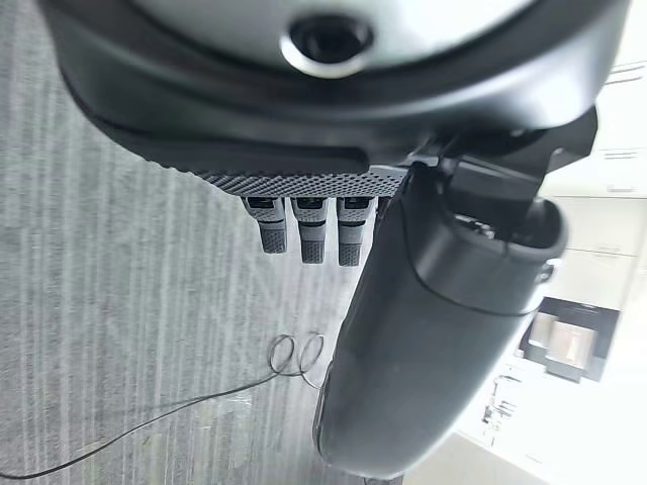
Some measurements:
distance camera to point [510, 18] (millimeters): 41
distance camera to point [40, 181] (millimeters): 448
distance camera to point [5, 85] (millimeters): 405
